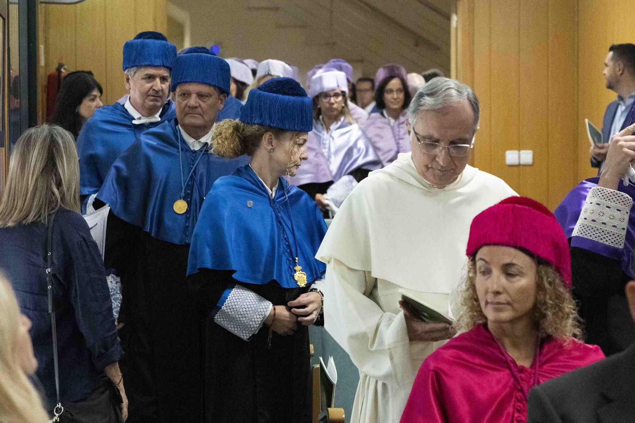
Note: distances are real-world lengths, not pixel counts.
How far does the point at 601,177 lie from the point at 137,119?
2.33 m

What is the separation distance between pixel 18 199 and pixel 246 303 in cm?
84

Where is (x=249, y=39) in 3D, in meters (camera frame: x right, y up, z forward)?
(-1.08, 2.72, 14.04)

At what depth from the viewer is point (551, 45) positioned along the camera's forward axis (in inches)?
301

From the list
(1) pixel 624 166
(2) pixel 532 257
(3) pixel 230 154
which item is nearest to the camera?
(2) pixel 532 257

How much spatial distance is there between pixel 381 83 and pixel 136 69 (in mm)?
3095

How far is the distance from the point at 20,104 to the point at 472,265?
3929 mm

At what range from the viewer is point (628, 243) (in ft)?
8.81

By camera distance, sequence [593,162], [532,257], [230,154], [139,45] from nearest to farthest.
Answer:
[532,257] < [230,154] < [139,45] < [593,162]

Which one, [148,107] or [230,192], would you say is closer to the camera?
[230,192]

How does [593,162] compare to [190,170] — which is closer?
[190,170]

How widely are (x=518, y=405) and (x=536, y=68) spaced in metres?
6.00

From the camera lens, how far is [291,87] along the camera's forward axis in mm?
3181

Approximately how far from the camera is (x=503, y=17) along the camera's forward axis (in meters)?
7.61

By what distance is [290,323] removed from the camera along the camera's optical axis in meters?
3.01

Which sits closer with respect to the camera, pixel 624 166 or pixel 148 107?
pixel 624 166

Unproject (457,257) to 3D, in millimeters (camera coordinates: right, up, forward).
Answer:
(416, -136, 2628)

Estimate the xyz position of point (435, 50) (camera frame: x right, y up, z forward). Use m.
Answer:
(1.78, 2.44, 13.40)

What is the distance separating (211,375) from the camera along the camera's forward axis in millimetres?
3069

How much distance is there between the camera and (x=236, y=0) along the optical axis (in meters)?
13.7

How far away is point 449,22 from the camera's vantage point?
12.4m

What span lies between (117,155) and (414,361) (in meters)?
2.12

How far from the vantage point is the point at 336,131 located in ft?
21.1
